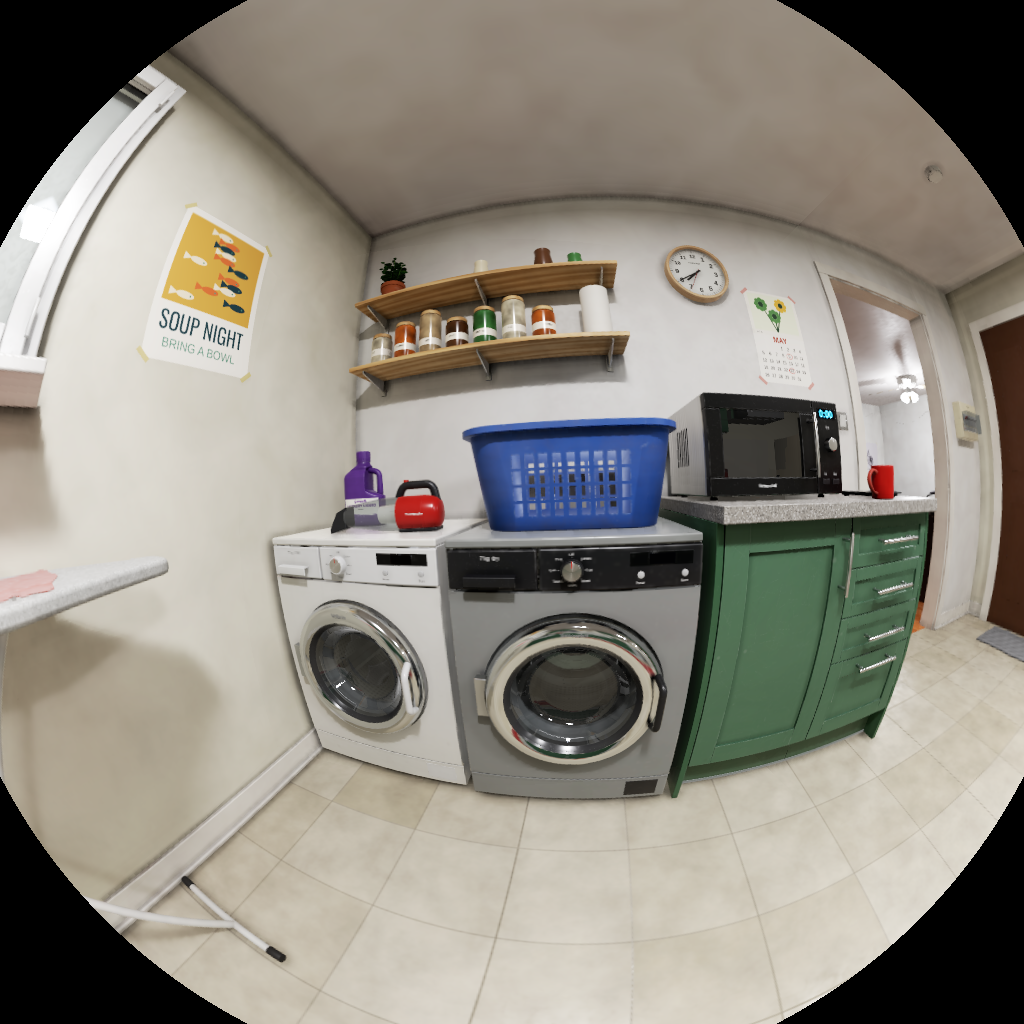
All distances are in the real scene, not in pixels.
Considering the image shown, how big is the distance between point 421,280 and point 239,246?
0.89 m

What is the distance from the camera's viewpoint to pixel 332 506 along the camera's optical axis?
4.292 ft

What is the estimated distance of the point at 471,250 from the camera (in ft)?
4.31

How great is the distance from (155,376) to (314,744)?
133.2cm

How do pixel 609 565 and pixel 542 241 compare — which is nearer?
pixel 609 565

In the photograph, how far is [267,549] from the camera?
37.12 inches

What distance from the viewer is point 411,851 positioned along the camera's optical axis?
23.66 inches

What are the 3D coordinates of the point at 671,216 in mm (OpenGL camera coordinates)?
(775, 1436, -1127)

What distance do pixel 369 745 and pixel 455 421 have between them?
1287mm

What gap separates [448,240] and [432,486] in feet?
4.31

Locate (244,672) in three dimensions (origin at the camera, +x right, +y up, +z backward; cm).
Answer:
(-82.4, -49.4, -76.6)

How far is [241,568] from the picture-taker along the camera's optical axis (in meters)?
0.82

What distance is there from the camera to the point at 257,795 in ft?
2.06

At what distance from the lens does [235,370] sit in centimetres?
77.0

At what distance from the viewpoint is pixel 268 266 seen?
796 millimetres

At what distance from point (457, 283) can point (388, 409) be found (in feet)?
2.05

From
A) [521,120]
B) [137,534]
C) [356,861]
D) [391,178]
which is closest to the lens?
[137,534]

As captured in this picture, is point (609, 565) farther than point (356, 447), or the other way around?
point (356, 447)

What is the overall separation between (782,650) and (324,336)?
1.94 metres

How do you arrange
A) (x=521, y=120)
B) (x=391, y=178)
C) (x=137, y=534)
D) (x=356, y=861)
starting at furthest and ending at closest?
(x=391, y=178) > (x=521, y=120) > (x=356, y=861) > (x=137, y=534)

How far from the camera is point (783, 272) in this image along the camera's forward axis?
1045mm

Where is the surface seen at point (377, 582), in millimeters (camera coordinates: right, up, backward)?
(-358, -188, -865)

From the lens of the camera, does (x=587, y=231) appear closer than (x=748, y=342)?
No
